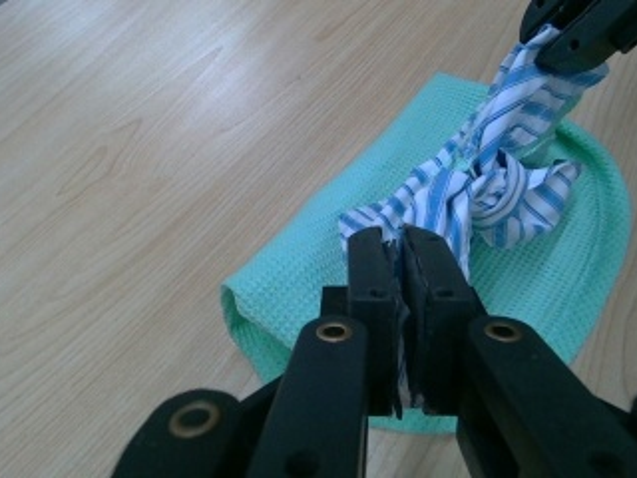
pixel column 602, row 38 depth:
124mm
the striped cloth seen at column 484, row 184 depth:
126mm
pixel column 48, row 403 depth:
182mm
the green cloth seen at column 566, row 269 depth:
177mm
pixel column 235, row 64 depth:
272mm
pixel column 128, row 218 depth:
224mm
